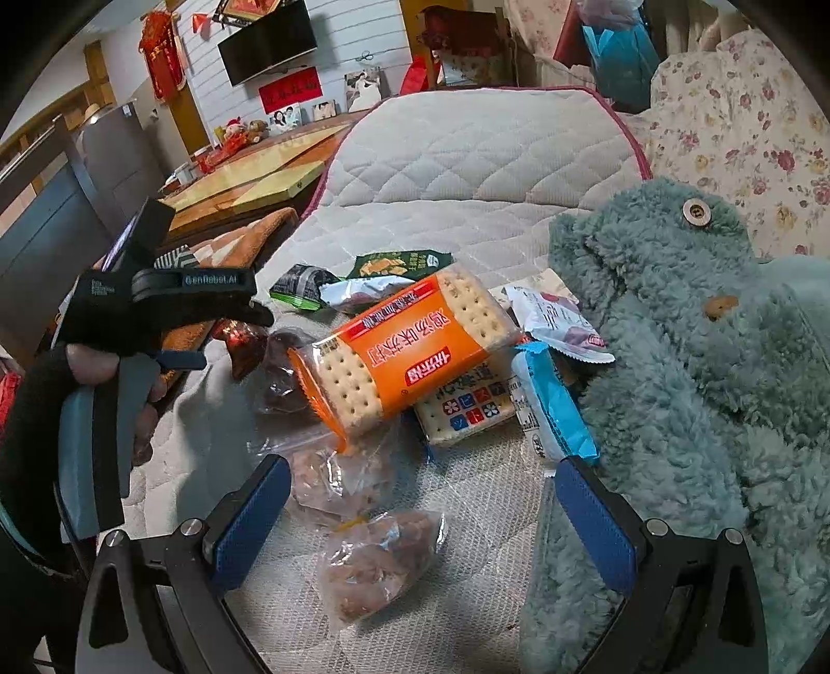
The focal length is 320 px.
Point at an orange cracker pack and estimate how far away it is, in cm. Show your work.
Location: (410, 358)
Edge pixels: (311, 407), (492, 297)
Size in the image = √((492 - 311)² + (407 - 297)²) = 212 px
Physical size ≈ 11.6 cm
Depth = focal length · physical size / size in the image = 320 · 11.6 / 212 = 17.5 cm
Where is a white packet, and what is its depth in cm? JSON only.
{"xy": [555, 327], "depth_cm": 17.9}
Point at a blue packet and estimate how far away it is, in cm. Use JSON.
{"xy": [550, 415], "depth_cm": 15.4}
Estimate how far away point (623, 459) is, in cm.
15.2
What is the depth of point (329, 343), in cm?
17.1
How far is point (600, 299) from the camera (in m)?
0.221
